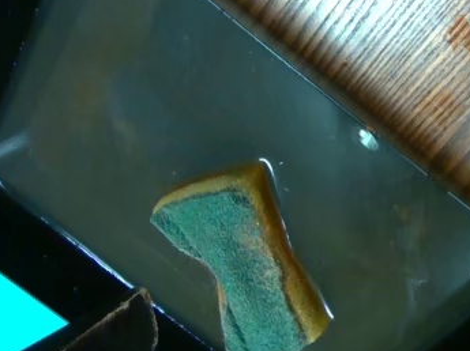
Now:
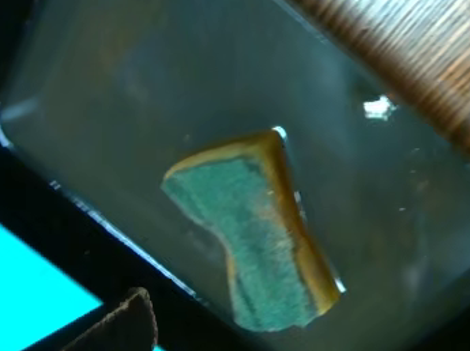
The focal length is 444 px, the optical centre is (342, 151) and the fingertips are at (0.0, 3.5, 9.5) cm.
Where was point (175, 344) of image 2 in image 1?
out of view
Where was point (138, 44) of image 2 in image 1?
[124, 82]
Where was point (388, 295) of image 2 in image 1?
[377, 321]
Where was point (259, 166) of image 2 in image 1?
[246, 198]
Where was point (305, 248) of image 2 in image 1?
[293, 276]
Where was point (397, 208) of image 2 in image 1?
[382, 235]
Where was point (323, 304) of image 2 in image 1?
[312, 332]
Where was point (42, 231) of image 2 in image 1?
[32, 268]
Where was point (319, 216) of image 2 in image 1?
[306, 244]
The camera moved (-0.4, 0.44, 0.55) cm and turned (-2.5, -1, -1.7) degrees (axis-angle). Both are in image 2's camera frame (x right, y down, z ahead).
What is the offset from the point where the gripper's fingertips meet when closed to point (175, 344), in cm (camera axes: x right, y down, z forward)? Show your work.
In image 1: out of view, so can't triangulate
Depth by eye ≈ 24.1 cm
Right of the camera ≈ -9.2 cm
Down from the camera ≈ 10.6 cm
From the fingertips = (right, down, depth) - fingertips = (-9.2, 10.6, 24.1) - (0.0, 3.5, 9.5) = (-9.2, 7.1, 14.6) cm
If I closed now, would that point be between the fingertips? no
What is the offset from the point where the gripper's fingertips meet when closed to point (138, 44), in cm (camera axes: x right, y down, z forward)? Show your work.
In image 1: (124, 82)
Lens distortion: small
Corrected for the turn = (124, 82) rotated by (2.5, 1, 1.7) degrees = (134, 56)
Disparity in y = 56 - 44 = 12 px
Pixels from centre = 56 - 151 = -95 px
Depth = (focal length × move down - pixels from centre × move ahead) / disparity = (444 × 0.44 - (-95) × 0.55) / 12 = (195.36 - (-52.25)) / 12 = 247.61 / 12 = 20.6 cm
Right of the camera = (x - centre x) × depth / focal length = (138 - 342) × 20.6 / 444 = -9.5 cm
Down from the camera = (y - centre y) × depth / focal length = (44 - 151) × 20.6 / 444 = -5.0 cm
From the fingertips = (right, down, depth) - fingertips = (-9.5, -5.0, 20.6) - (0.0, 3.5, 9.5) = (-9.5, -8.5, 11.1) cm
If I closed now, would that point be between the fingertips? no
